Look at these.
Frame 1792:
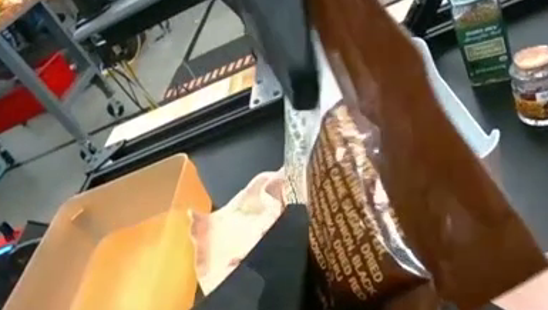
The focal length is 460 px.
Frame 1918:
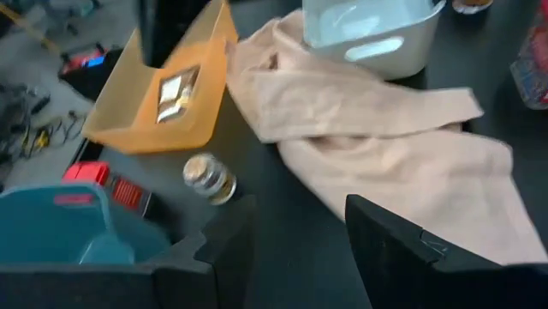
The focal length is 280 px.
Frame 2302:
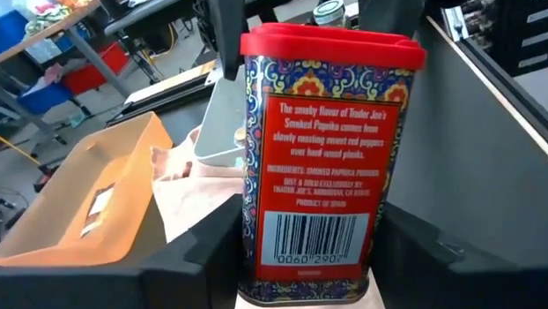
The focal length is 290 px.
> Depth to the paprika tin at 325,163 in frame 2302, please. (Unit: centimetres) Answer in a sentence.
The z-distance from the camera to the paprika tin at 325,163 in frame 2302 is 7.1 centimetres.
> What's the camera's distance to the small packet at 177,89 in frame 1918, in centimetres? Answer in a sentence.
Looking through the camera, the small packet at 177,89 in frame 1918 is about 45.8 centimetres away.
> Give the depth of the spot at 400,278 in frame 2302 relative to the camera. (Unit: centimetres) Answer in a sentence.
The depth of the spot at 400,278 in frame 2302 is 6.9 centimetres.
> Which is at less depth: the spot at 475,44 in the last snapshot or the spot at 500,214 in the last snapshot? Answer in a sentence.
The nearer to the camera, of the spot at 475,44 in the last snapshot and the spot at 500,214 in the last snapshot, is the spot at 500,214 in the last snapshot.
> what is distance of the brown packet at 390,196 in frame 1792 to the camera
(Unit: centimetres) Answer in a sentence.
Seen from the camera, the brown packet at 390,196 in frame 1792 lies at a depth of 6.2 centimetres.
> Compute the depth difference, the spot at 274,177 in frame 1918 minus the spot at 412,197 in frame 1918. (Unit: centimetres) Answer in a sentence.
The spot at 274,177 in frame 1918 sits deeper in the scene than the spot at 412,197 in frame 1918, by 7.9 centimetres.
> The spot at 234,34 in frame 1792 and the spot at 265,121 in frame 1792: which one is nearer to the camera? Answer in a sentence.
Comparing how far the spot at 234,34 in frame 1792 and the spot at 265,121 in frame 1792 are from the camera, the nearer is the spot at 265,121 in frame 1792.
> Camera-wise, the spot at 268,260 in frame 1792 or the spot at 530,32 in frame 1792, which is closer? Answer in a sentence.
Weighing the spot at 268,260 in frame 1792 against the spot at 530,32 in frame 1792 for camera distance, the nearer is the spot at 268,260 in frame 1792.
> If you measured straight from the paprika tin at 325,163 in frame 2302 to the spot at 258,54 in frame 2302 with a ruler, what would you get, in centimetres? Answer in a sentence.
The direct distance between the paprika tin at 325,163 in frame 2302 and the spot at 258,54 in frame 2302 works out to 3.0 centimetres.
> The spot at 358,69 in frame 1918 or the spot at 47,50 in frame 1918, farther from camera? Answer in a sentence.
Of the two, the spot at 358,69 in frame 1918 and the spot at 47,50 in frame 1918, the farther is the spot at 47,50 in frame 1918.
